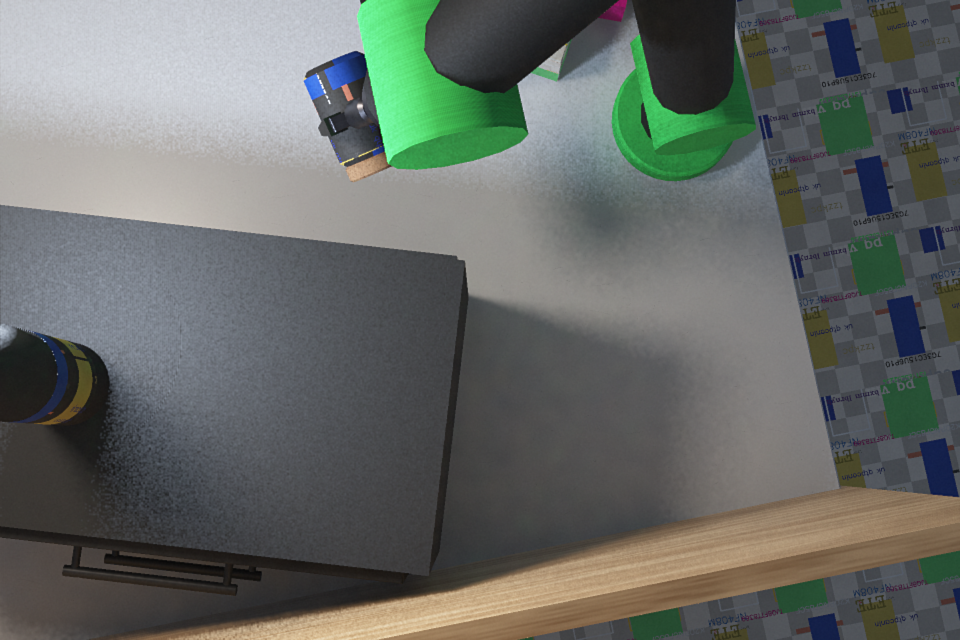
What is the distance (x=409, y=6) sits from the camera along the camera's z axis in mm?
973

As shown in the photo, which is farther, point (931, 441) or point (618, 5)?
point (931, 441)

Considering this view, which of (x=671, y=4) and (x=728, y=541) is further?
(x=728, y=541)

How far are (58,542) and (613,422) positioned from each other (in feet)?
2.022

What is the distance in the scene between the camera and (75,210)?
1549 millimetres

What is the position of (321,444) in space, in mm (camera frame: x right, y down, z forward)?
(-144, 113, 1225)

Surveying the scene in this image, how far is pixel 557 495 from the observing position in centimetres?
151.6

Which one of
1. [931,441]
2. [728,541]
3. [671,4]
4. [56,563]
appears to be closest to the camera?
[671,4]

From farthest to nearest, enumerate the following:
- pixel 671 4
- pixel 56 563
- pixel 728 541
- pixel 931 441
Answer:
pixel 931 441 → pixel 56 563 → pixel 728 541 → pixel 671 4

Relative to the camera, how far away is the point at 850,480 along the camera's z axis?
2271 mm

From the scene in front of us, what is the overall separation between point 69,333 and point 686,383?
0.679 metres

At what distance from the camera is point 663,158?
4.978 feet

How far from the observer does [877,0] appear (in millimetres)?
2351

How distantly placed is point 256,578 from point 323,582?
104 mm

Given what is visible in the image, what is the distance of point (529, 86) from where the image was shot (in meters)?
1.561

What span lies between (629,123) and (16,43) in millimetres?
716

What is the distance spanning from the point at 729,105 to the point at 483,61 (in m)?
0.482

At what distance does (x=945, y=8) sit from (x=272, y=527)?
1.676 metres

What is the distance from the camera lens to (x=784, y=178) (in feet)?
7.616

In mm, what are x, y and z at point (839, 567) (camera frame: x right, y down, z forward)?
(264, 182, 990)

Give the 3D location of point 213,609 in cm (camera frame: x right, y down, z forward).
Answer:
(-29.8, 32.3, 150.5)

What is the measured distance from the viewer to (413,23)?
0.971 meters
